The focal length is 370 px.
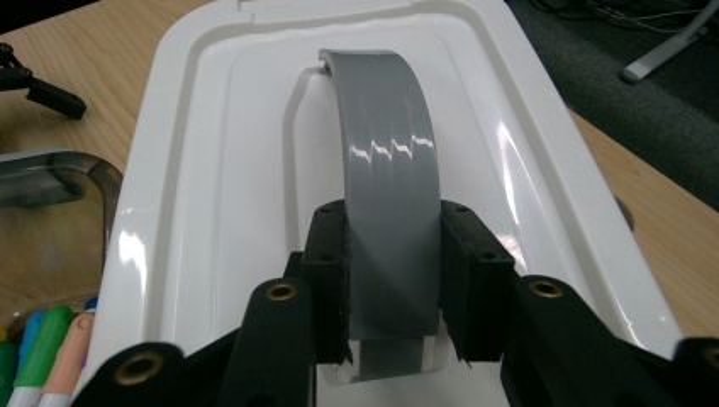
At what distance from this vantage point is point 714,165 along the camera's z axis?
121.8 centimetres

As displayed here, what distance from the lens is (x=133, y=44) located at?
39.6 cm

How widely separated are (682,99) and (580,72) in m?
0.376

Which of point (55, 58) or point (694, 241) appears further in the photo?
point (55, 58)

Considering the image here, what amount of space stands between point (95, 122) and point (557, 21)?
1770 millimetres

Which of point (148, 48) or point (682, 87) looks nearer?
point (148, 48)

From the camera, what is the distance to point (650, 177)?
350mm

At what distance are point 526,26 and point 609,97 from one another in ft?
1.483

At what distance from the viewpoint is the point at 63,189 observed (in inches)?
7.26

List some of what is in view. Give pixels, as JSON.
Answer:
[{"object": "handle", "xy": [390, 170]}, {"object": "lid", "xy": [211, 170]}]

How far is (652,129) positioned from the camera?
1.283 meters

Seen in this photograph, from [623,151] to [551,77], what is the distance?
1201 mm

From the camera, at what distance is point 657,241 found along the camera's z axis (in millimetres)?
316

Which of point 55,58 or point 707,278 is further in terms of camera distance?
point 55,58

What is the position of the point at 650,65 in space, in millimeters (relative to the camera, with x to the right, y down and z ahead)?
(1129, -535, 1416)

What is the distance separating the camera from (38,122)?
0.339 m

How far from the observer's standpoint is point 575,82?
1377mm

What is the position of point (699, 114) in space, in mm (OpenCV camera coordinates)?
(1238, -323, 1331)
